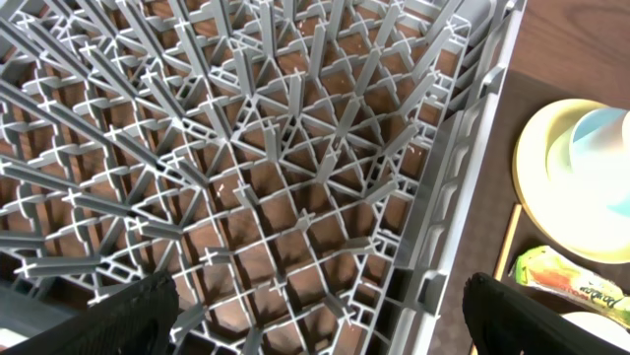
Prompt: what's the side-to-side gap from the fingers to the round yellow plate at 589,230
(in centimetres) Digits only. Use signs: + is left.
Response: -30.2

Prompt: Let me know the depth of the round yellow plate at 589,230. (in centimetres) Digits only.
Response: 35.1

